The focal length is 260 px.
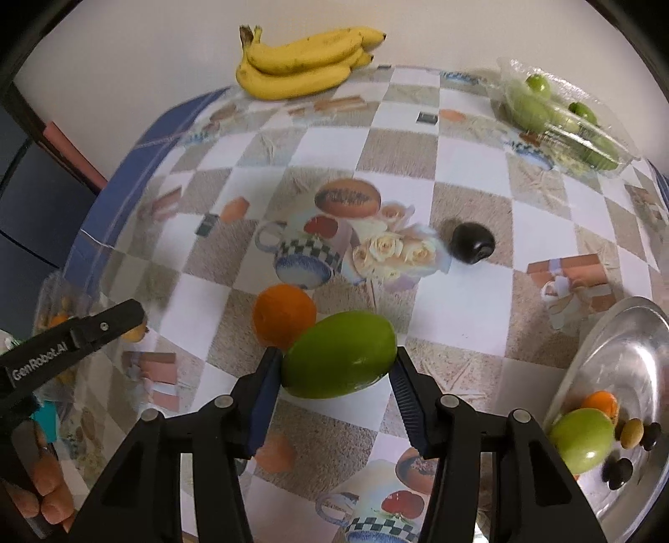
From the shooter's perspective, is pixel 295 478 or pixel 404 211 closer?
pixel 295 478

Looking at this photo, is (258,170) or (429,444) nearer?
(429,444)

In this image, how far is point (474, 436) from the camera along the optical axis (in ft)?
0.175

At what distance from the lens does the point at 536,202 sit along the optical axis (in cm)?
15.4

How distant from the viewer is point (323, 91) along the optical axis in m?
0.268

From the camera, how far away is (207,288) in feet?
0.636

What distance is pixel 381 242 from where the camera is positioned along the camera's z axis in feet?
0.568

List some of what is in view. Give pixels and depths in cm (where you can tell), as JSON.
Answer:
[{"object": "green apple", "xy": [582, 440]}, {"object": "green oval fruit", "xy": [340, 355], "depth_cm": 9.6}]

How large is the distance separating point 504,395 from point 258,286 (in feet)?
0.607

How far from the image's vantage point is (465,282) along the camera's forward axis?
15.1 centimetres

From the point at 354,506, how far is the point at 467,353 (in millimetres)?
119

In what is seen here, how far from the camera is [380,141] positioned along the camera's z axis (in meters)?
0.207

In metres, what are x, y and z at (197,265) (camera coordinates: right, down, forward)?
(-0.121, -0.020, 0.205)

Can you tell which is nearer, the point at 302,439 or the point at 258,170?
the point at 302,439

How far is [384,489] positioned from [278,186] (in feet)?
0.806

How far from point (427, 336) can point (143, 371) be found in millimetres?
241

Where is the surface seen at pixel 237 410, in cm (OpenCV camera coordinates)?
(-3.0, 3.8, 6.9)

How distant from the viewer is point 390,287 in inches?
6.37
